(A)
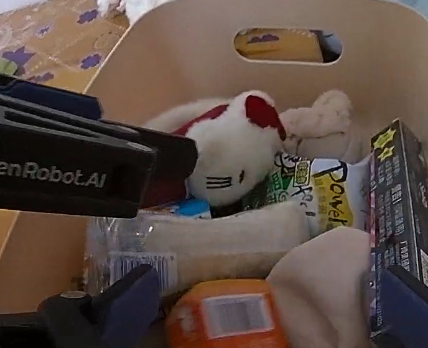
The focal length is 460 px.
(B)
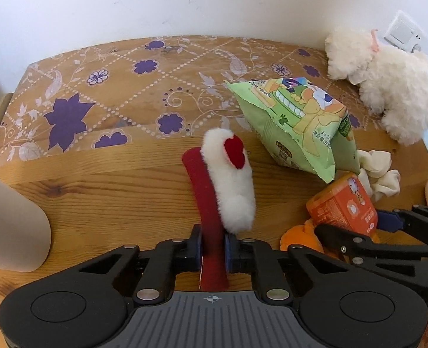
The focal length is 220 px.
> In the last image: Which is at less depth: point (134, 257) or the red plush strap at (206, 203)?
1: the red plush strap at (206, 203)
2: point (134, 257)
2
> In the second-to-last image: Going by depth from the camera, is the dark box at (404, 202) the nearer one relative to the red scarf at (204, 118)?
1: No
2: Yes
2
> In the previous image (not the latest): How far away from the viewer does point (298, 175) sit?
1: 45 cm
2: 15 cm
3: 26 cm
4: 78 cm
3
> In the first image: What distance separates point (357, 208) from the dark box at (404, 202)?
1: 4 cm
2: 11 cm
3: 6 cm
1
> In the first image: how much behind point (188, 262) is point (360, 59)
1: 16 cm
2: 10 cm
2
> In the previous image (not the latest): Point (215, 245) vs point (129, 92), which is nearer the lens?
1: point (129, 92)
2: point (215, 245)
2
